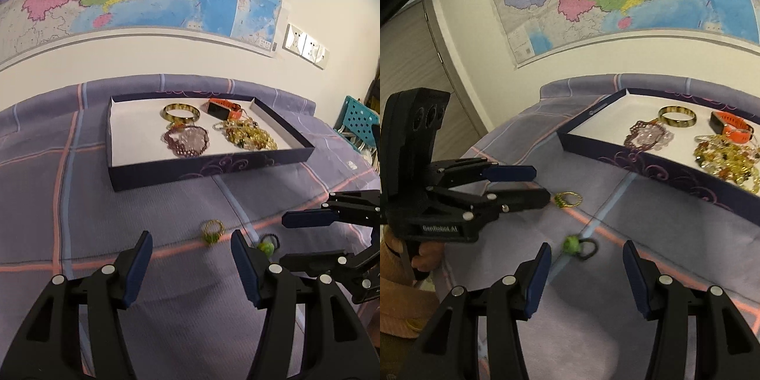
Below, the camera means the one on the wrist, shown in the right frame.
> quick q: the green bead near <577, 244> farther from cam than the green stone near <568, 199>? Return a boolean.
False
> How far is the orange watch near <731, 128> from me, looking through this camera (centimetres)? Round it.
Around 14 centimetres.
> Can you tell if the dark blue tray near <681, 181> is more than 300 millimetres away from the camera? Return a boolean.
False
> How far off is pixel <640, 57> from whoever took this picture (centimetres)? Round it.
Somewhere near 29 centimetres.
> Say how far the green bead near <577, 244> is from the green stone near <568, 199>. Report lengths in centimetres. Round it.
Roughly 6 centimetres in a straight line.
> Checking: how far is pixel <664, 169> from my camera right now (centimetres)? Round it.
Roughly 14 centimetres from the viewpoint.
